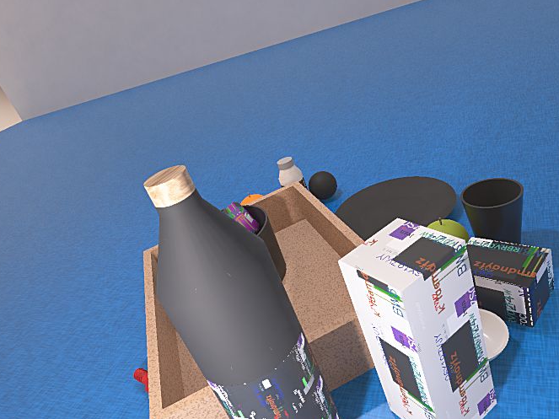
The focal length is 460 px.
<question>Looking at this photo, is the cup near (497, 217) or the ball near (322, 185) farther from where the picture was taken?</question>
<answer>The ball</answer>
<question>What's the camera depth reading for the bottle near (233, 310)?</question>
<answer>31.1 cm</answer>
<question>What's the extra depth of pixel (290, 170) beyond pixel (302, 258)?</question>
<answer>11.6 cm</answer>
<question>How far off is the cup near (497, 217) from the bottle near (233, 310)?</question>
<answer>38.4 cm</answer>
